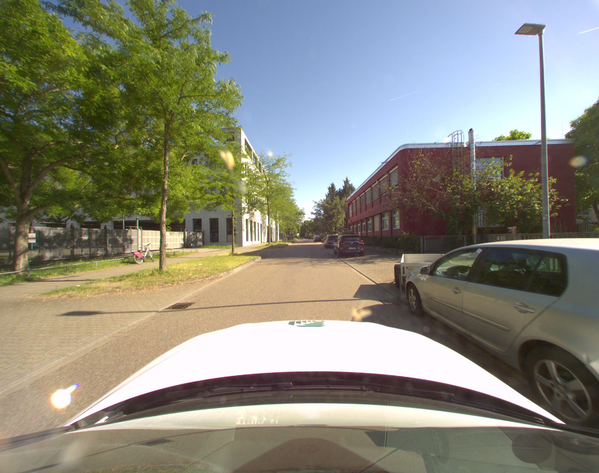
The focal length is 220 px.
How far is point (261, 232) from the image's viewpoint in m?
50.9

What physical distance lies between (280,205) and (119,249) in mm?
20348

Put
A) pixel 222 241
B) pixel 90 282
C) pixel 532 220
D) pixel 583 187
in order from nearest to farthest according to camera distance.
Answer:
pixel 90 282 < pixel 532 220 < pixel 583 187 < pixel 222 241

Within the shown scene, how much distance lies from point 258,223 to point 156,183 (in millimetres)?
36696

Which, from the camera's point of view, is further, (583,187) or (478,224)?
(583,187)

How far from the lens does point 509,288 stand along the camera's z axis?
89.3 inches

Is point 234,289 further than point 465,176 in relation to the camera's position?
No

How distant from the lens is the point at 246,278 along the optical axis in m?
8.56

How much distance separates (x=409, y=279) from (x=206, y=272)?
7720mm

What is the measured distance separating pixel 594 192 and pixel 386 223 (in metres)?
19.3

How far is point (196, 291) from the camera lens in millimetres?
6678

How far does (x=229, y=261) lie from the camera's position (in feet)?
43.3

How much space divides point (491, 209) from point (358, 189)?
19.9 metres

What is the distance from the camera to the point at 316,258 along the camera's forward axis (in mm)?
15141

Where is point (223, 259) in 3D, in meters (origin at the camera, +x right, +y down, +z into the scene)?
(-4.93, 1.52, 13.84)

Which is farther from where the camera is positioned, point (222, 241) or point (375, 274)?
point (222, 241)

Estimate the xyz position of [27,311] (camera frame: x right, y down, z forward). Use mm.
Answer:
(-6091, 1654, 4946)

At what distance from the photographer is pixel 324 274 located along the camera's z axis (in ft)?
29.4

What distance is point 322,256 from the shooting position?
16767 millimetres

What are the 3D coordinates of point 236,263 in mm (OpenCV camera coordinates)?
(-3613, 1508, 12101)

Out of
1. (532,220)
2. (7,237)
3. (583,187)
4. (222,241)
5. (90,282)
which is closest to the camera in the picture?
(90,282)

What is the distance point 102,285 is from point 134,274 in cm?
144

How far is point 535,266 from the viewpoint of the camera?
2101 mm
